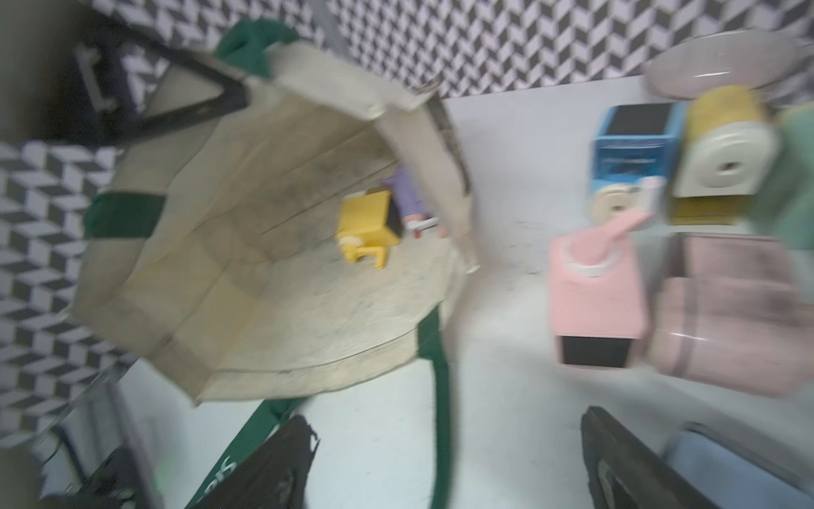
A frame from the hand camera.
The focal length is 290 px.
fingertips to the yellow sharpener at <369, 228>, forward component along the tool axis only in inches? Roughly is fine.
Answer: 9
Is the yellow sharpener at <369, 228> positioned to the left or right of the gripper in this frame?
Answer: left
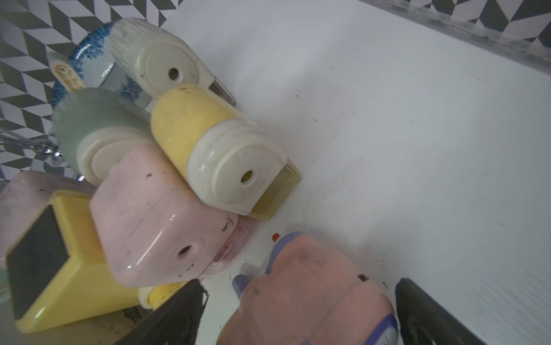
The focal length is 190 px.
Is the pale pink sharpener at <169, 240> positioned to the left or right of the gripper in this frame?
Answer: left
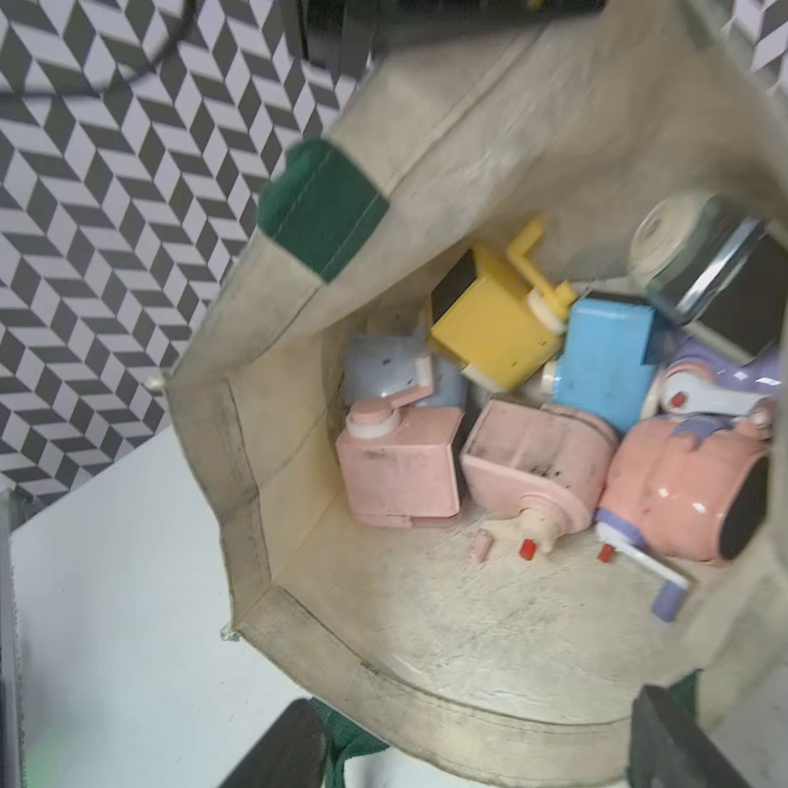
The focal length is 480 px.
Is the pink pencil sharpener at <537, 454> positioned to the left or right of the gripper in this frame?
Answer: right
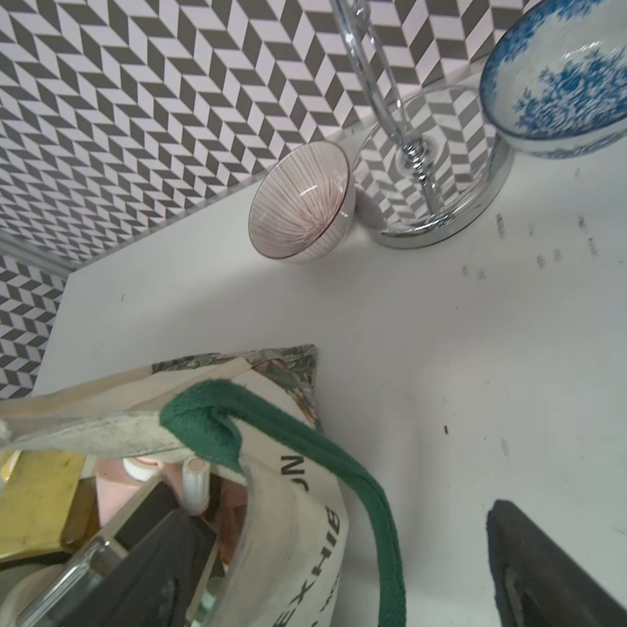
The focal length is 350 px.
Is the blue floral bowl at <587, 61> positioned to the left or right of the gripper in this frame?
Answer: right
